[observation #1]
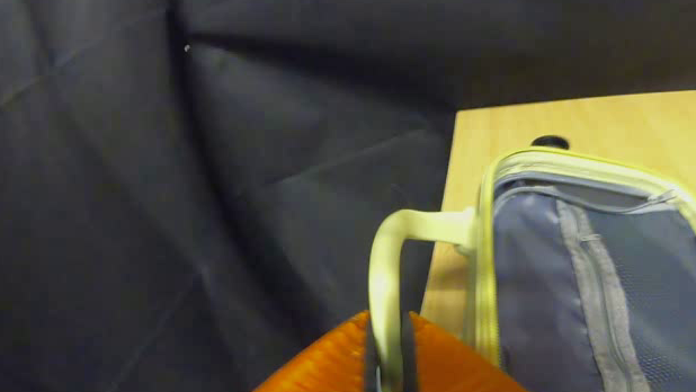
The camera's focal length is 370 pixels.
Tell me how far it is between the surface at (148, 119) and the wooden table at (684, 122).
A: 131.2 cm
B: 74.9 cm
B
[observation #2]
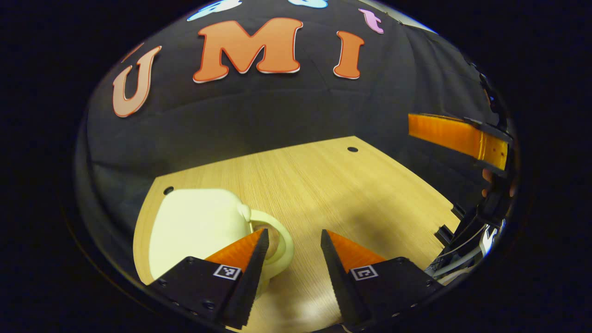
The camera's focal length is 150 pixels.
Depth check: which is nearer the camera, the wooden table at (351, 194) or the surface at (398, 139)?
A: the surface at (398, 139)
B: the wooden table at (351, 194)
B
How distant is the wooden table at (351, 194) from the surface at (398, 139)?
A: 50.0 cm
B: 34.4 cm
A
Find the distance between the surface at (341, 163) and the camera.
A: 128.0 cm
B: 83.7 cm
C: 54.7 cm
C
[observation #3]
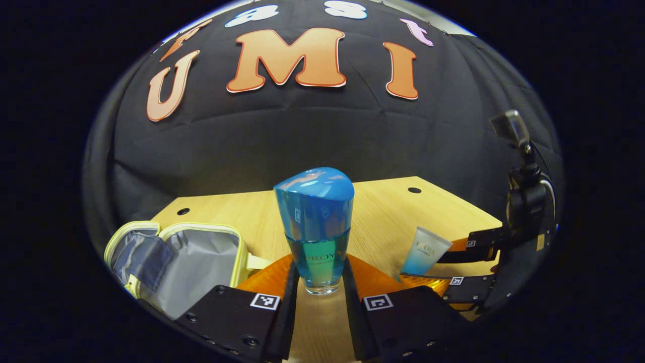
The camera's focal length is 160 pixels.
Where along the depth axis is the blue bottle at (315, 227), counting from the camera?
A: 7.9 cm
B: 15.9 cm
A
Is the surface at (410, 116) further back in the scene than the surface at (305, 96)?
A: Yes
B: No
A
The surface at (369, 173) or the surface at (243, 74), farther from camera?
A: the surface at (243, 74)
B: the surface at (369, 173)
B
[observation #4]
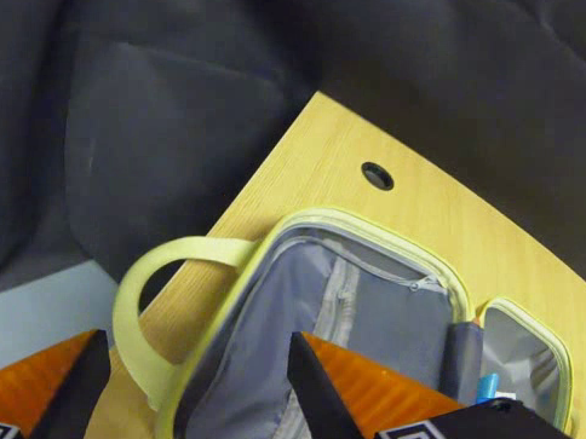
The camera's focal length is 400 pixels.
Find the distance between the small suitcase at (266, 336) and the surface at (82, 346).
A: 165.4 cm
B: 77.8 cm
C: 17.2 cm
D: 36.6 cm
C
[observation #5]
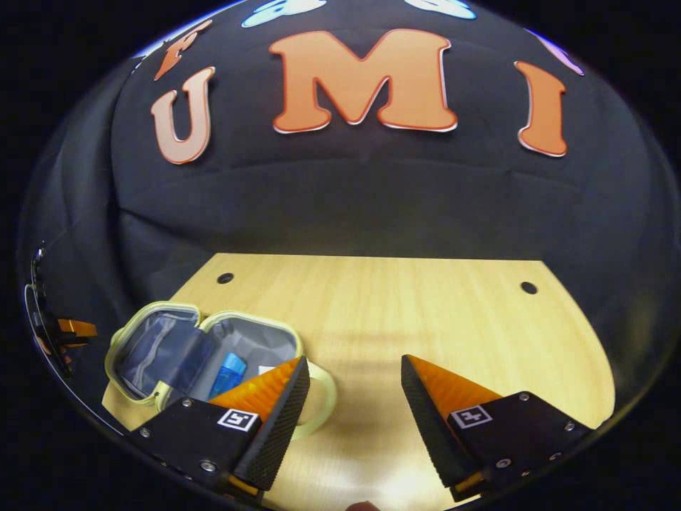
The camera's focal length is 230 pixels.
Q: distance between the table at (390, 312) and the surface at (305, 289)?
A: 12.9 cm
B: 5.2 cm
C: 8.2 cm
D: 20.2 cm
D
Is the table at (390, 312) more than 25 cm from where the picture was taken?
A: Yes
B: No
A
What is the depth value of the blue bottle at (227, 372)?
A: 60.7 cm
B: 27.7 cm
B
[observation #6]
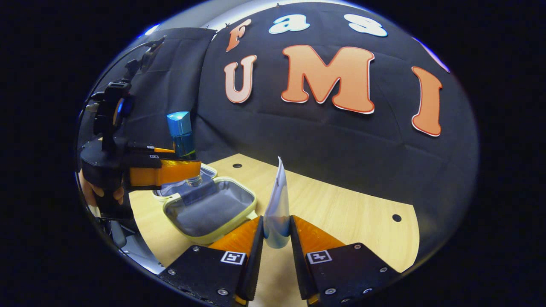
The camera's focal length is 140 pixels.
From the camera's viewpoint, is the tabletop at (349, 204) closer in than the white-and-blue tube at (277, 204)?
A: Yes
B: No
B
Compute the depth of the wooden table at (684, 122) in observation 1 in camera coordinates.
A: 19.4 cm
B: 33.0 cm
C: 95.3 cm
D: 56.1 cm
B
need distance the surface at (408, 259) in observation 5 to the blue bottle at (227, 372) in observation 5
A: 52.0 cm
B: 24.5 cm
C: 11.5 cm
A
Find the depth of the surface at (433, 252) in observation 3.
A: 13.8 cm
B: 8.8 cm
A
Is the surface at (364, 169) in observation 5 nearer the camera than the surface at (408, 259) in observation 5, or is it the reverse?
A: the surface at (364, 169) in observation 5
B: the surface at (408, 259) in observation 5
A
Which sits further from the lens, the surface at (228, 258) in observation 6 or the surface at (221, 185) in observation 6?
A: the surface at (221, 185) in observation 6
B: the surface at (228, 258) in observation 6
A
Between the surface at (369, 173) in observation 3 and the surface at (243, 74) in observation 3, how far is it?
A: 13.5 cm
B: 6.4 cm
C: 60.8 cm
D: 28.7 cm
C
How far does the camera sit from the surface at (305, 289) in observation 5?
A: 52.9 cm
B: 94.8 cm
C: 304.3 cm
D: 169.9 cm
A
